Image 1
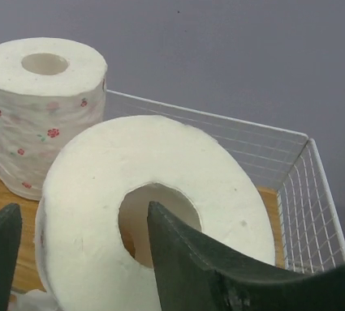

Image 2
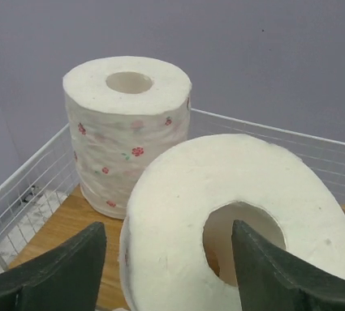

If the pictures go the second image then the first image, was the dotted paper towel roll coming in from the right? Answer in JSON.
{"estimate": "yes"}

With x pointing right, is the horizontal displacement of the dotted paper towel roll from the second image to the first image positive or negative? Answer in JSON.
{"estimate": "negative"}

